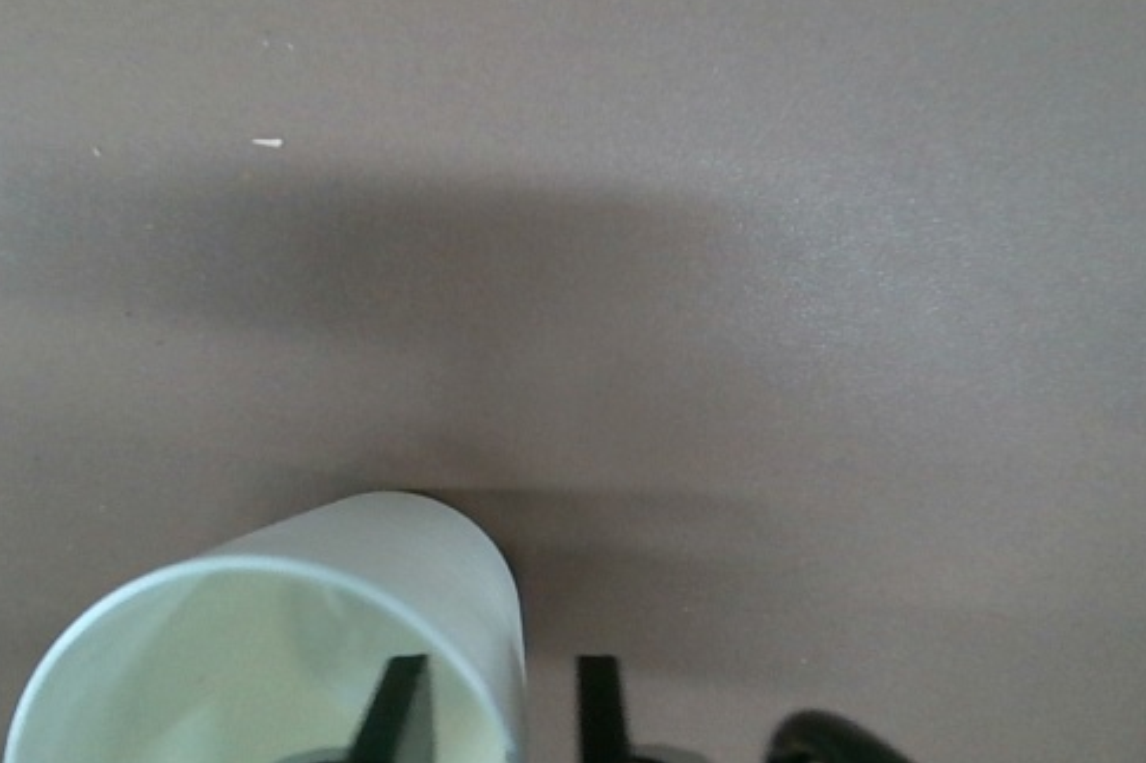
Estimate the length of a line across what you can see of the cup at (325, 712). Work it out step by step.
Physical size ≈ 7.2 cm
Opposite edges: (15, 712), (521, 712)
Size in pixels = 521 − 15 = 506 px
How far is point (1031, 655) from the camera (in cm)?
19.7
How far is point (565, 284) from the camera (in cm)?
19.5
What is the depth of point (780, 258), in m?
0.191
